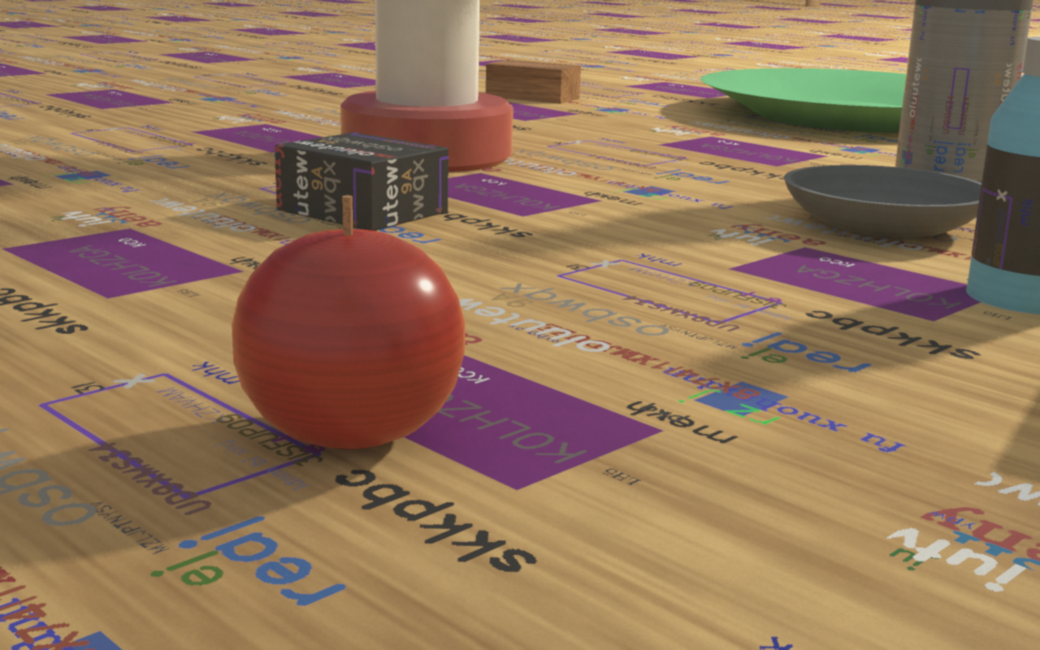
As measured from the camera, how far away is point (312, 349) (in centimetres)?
30.4

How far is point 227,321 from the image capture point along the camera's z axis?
43.8 cm

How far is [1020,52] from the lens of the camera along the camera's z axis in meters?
0.634

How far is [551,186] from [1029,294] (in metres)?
0.279

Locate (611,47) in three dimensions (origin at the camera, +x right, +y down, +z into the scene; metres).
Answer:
(0.107, -0.326, 1.454)

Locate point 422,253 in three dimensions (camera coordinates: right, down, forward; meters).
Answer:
(-0.026, -0.019, 0.330)

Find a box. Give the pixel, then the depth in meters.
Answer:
(364, 174), 0.563 meters

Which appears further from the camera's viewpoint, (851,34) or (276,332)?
(851,34)

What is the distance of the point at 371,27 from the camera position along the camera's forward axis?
1.635 meters

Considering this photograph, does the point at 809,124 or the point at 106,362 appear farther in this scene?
the point at 809,124

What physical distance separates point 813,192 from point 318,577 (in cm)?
36.9

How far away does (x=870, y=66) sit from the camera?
1.330 meters

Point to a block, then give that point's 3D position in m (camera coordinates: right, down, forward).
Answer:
[533, 81], at (0.011, -0.195, 0.993)

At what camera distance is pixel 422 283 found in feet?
1.042

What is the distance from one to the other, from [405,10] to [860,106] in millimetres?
333

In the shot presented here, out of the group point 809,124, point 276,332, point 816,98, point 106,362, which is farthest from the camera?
point 816,98

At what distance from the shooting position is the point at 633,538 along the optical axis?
29.1cm

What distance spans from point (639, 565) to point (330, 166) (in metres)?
0.342

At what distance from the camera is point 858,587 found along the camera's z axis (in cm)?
27.2
